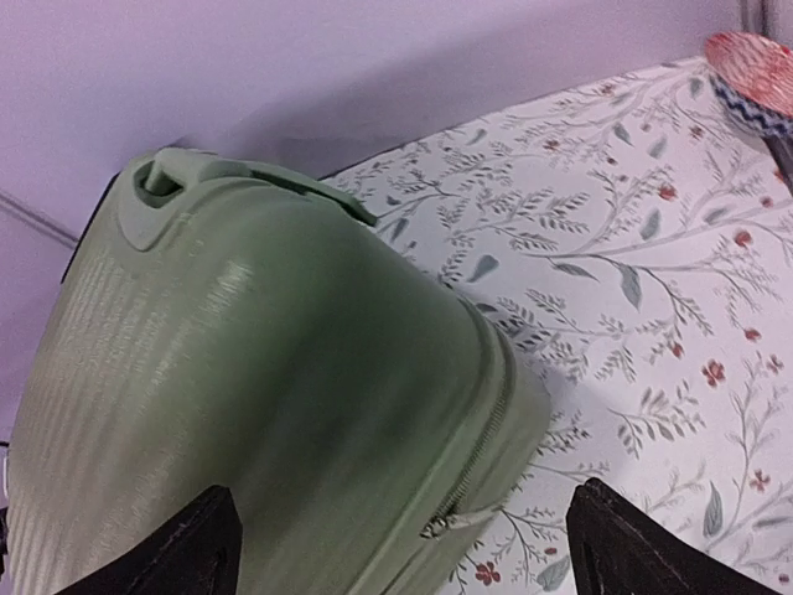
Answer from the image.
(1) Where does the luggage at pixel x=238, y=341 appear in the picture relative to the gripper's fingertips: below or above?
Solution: Above.
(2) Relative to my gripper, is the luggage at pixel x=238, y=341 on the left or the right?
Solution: Left.
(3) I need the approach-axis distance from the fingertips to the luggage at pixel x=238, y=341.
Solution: 40 mm.
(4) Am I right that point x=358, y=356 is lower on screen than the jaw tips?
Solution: No.
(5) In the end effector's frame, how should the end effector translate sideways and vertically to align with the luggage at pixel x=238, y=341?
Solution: 49 mm left, then 24 mm up.
